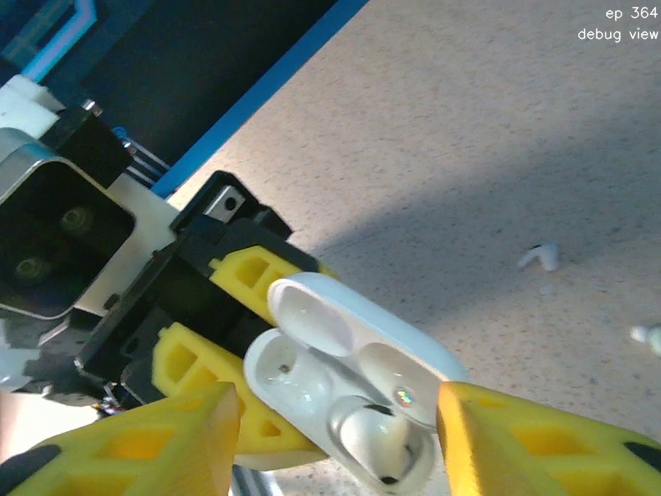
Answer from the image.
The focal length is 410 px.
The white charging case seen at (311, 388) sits 4 in from the camera.
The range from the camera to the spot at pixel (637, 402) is 10 in.
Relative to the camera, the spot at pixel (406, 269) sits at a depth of 15 in.
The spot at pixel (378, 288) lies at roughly 15 in from the camera.
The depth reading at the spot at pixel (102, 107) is 22 in.
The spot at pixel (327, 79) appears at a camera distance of 22 in.
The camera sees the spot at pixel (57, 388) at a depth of 14 in.
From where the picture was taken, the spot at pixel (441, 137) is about 17 in away.
